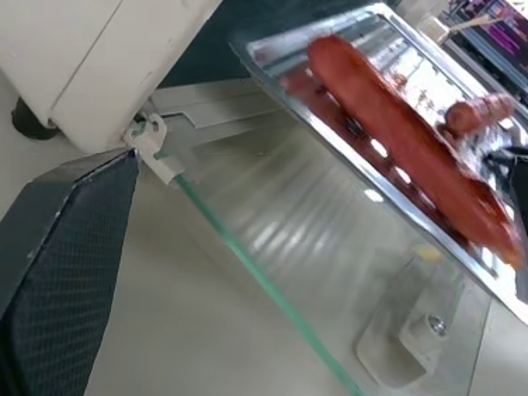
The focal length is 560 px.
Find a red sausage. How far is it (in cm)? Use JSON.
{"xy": [420, 152], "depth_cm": 22.4}
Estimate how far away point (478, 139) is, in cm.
29.7
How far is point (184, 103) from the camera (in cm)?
23.6
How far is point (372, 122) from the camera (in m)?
0.23
